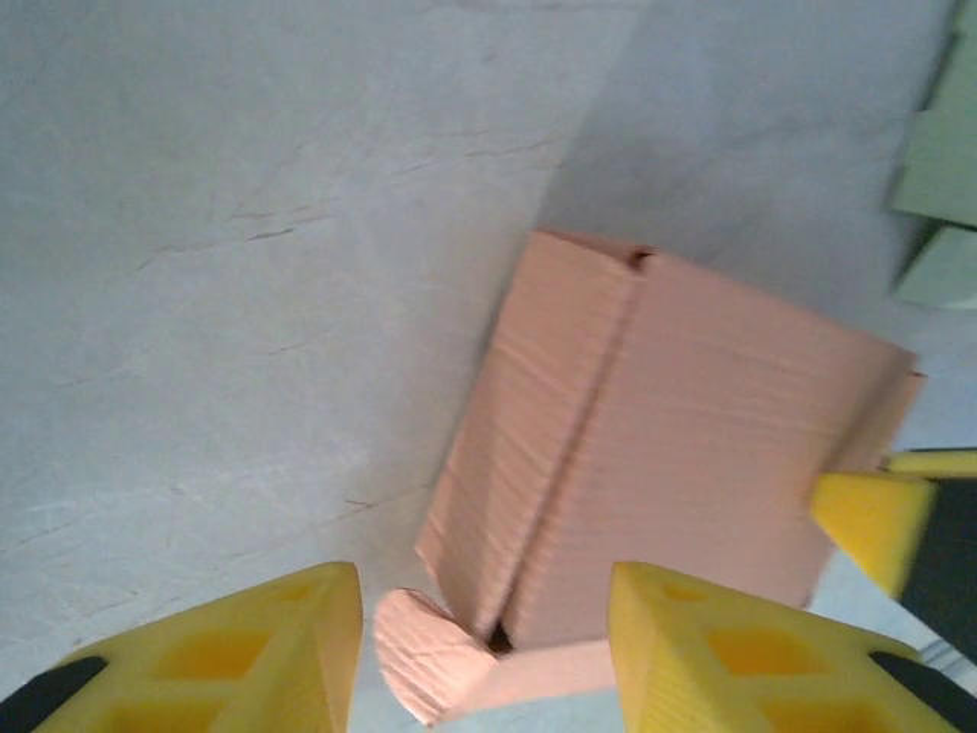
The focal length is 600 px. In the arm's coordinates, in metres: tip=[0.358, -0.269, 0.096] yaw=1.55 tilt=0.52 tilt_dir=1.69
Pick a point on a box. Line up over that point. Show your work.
Box: pixel (687, 458)
Going straight down, the gripper lands at: (337, 409)
Offset right in the image ~ 0.077 m
Offset up in the image ~ -0.012 m
Image right, in the arm's axes = (cos(yaw), sin(yaw)) = (cos(1.55), sin(1.55)) = (0.021, 1.000)
Image up, in the arm's axes = (-sin(yaw), cos(yaw)) = (-1.000, 0.021)
Move = offset right * image right + offset up * image up = 0.077 * (0.021, 1.000) + (-0.012) * (-1.000, 0.021) = (0.014, 0.077) m
New position = tip + move = (0.358, -0.269) + (0.014, 0.077) = (0.372, -0.192) m
Length of the move = sqrt(0.014**2 + 0.077**2) = 0.078 m
Already lined up (within 0.02 m)? 0.078 >= 0.02, so no
